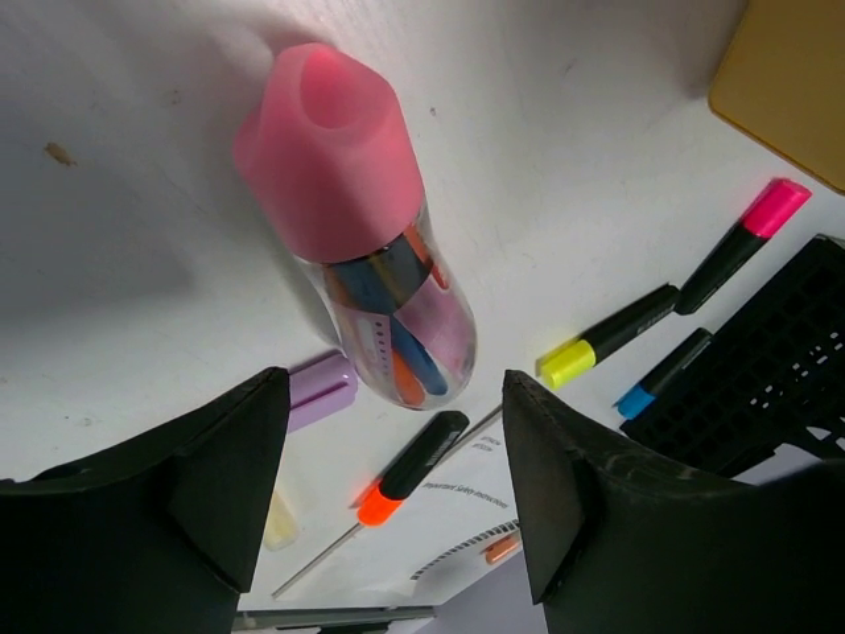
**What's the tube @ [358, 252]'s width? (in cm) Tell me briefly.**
Around 3.7 cm across.

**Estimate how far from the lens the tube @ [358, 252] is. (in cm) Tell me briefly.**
13.0 cm or so.

